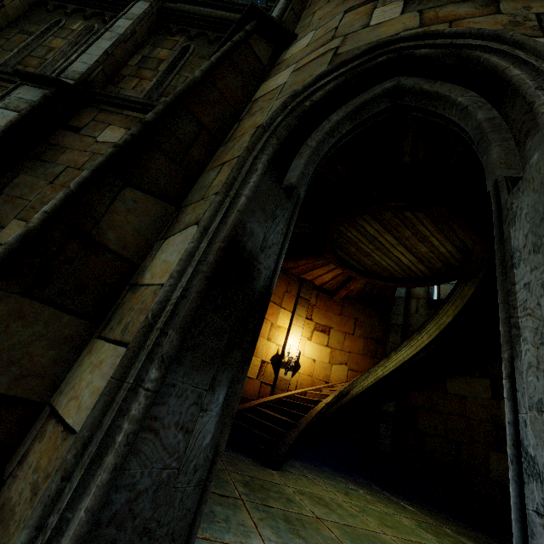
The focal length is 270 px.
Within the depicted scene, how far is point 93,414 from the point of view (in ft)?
4.00

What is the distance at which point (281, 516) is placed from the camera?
337 centimetres

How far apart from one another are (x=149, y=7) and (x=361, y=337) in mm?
11588

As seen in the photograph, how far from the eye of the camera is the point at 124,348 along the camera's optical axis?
1.60 meters

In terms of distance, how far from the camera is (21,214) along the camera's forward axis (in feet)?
14.0

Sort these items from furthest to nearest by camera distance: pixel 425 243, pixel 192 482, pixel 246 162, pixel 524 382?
pixel 425 243, pixel 246 162, pixel 192 482, pixel 524 382

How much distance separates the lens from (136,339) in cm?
138

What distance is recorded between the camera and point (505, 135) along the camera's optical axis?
1.70 metres

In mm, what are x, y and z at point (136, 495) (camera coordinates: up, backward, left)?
(-990, -1207, 602)

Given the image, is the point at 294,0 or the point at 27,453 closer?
the point at 27,453

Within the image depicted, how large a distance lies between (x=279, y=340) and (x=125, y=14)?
9895 millimetres

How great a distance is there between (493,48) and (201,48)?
7.35m

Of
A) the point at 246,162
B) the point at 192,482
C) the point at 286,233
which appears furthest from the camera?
the point at 286,233

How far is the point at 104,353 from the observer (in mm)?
1700

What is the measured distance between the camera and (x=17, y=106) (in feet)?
15.6

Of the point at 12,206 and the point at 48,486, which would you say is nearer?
the point at 48,486

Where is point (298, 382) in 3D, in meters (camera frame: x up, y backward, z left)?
(-3.77, -9.33, -0.92)

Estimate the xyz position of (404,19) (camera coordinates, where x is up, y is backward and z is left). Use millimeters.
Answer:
(2311, -2494, -1212)

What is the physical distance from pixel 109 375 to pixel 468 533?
7835 millimetres

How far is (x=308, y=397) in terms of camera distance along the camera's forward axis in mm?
8656

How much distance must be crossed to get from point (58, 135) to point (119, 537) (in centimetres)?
657

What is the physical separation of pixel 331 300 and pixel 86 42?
34.7ft

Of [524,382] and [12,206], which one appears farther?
[12,206]
